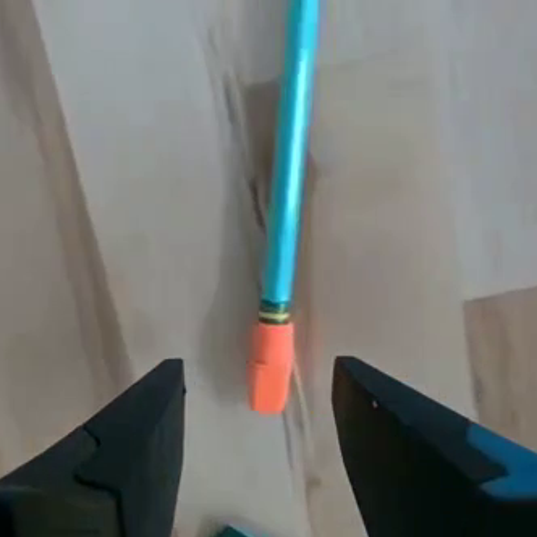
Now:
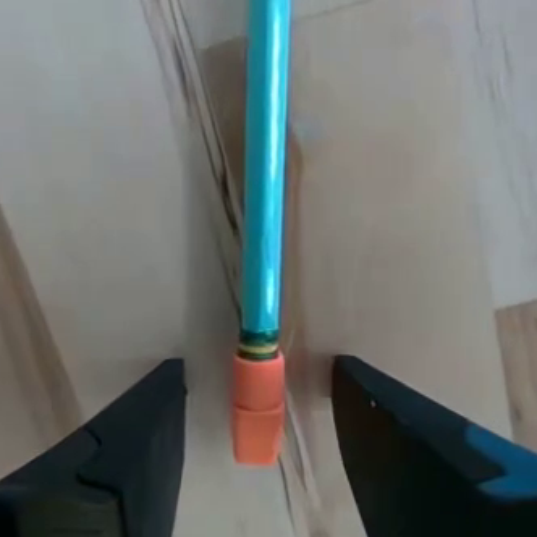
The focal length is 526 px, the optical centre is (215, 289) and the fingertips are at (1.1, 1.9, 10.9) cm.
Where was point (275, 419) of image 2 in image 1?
[284, 374]
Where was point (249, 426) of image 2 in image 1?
[264, 378]
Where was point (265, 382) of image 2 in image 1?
[278, 342]
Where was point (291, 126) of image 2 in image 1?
[308, 146]
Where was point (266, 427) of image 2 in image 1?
[276, 380]
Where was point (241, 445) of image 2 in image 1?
[255, 394]
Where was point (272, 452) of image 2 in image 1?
[280, 401]
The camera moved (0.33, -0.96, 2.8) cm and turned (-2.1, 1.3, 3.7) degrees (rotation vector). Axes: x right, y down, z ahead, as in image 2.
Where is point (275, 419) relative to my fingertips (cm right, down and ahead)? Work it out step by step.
In image 1: (284, 374)
Lens distortion: small
With the camera's turn undone = (284, 374) rotated by (2.1, -1.3, -3.7) degrees = (276, 350)
Disparity in y = 350 - 419 = -69 px
Pixels from centre = 350 - 289 = 61 px
Depth = (focal length * move down - pixels from centre * move ahead) / disparity = (526 * (-0.96) - 61 * 2.8) / (-69) = (-504.96 - 170.8) / (-69) = -675.76 / (-69) = 9.8 cm
Right of the camera = (x - centre x) * depth / focal length = (275 - 215) * 9.8 / 526 = 1.1 cm
Down from the camera = (y - centre y) * depth / focal length = (419 - 289) * 9.8 / 526 = 2.4 cm
From the fingertips = (right, down, depth) - fingertips = (1.1, 2.4, 9.8) - (1.1, 1.9, 10.9) = (0.0, 0.5, -1.1) cm
Would closing now pinch that exact spot? yes
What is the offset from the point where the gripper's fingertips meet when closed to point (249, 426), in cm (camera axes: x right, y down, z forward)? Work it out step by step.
In image 1: (264, 378)
Lens distortion: small
With the camera's turn undone = (264, 378) rotated by (2.1, -1.3, -3.7) degrees = (257, 355)
Disparity in y = 355 - 426 = -71 px
Pixels from centre = 355 - 289 = 66 px
Depth = (focal length * move down - pixels from centre * move ahead) / disparity = (526 * (-0.96) - 66 * 2.8) / (-71) = (-504.96 - 184.8) / (-71) = -689.76 / (-71) = 9.7 cm
Right of the camera = (x - centre x) * depth / focal length = (249 - 215) * 9.7 / 526 = 0.6 cm
Down from the camera = (y - centre y) * depth / focal length = (426 - 289) * 9.7 / 526 = 2.5 cm
From the fingertips = (right, down, depth) - fingertips = (0.6, 2.5, 9.7) - (1.1, 1.9, 10.9) = (-0.5, 0.6, -1.2) cm
Would closing now pinch that exact spot? yes
